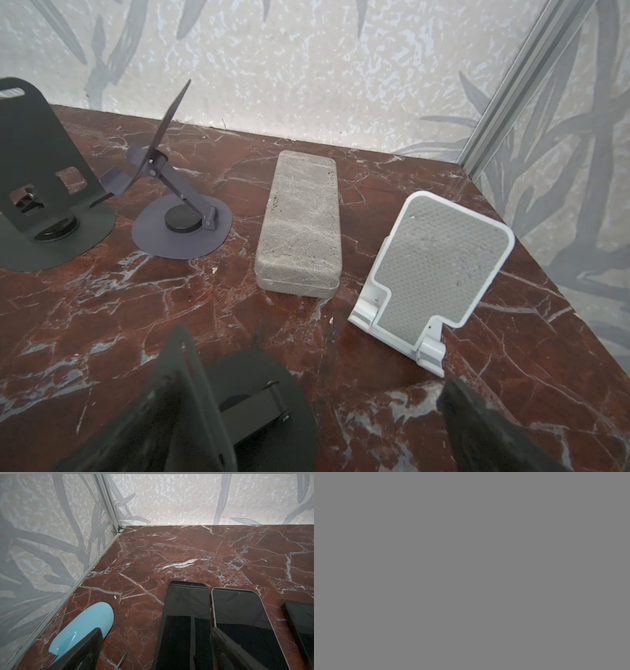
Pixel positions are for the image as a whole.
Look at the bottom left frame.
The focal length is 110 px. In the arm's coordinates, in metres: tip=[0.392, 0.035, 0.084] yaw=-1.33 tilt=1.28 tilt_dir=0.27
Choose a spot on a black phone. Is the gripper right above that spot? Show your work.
Black phone: at (185, 623)
Going straight down, the gripper lands at: (161, 653)
Error right in the picture ≈ 0.036 m
Error up in the picture ≈ 0.034 m
Picture right, in the arm's axes = (cos(yaw), sin(yaw)) = (cos(-1.33), sin(-1.33)) = (0.238, -0.971)
Picture up, in the arm's axes = (-sin(yaw), cos(yaw)) = (0.971, 0.238)
Move = error right · picture right + error up · picture up = 0.036 · (0.238, -0.971) + 0.034 · (0.971, 0.238) = (0.042, -0.027) m
Target = tip + move = (0.392, 0.035) + (0.042, -0.027) = (0.434, 0.008) m
Length of the move = √(0.042² + (-0.027)²) = 0.050 m
Lined up (within 0.02 m)? 0.050 ≥ 0.02, so no
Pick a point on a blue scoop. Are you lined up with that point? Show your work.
Blue scoop: at (85, 623)
Going straight down, the gripper lands at: (161, 653)
Error right in the picture ≈ -0.120 m
Error up in the picture ≈ 0.040 m
Picture right, in the arm's axes = (cos(yaw), sin(yaw)) = (cos(-1.33), sin(-1.33)) = (0.238, -0.971)
Picture up, in the arm's axes = (-sin(yaw), cos(yaw)) = (0.971, 0.238)
Move = error right · picture right + error up · picture up = -0.120 · (0.238, -0.971) + 0.040 · (0.971, 0.238) = (0.010, 0.126) m
Target = tip + move = (0.392, 0.035) + (0.010, 0.126) = (0.402, 0.161) m
Length of the move = √(0.010² + 0.126²) = 0.126 m
Lined up (within 0.02 m)? 0.126 ≥ 0.02, so no
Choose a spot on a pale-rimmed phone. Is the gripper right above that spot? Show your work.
Pale-rimmed phone: at (241, 619)
Going straight down, the gripper lands at: (161, 653)
Error right in the picture ≈ 0.117 m
Error up in the picture ≈ 0.034 m
Picture right, in the arm's axes = (cos(yaw), sin(yaw)) = (cos(-1.33), sin(-1.33)) = (0.238, -0.971)
Picture up, in the arm's axes = (-sin(yaw), cos(yaw)) = (0.971, 0.238)
Move = error right · picture right + error up · picture up = 0.117 · (0.238, -0.971) + 0.034 · (0.971, 0.238) = (0.061, -0.106) m
Target = tip + move = (0.392, 0.035) + (0.061, -0.106) = (0.453, -0.071) m
Length of the move = √(0.061² + (-0.106)²) = 0.122 m
Lined up (within 0.02 m)? 0.122 ≥ 0.02, so no
